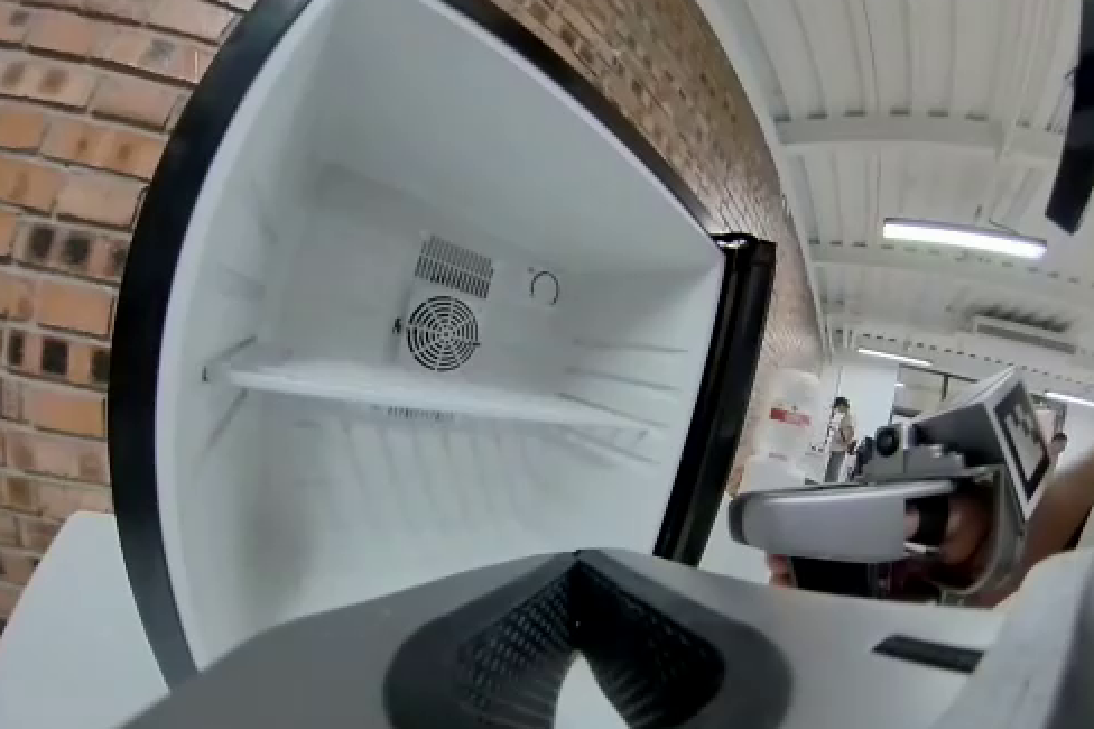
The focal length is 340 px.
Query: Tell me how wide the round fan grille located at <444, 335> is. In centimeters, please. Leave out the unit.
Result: 8
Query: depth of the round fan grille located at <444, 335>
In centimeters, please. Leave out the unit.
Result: 37
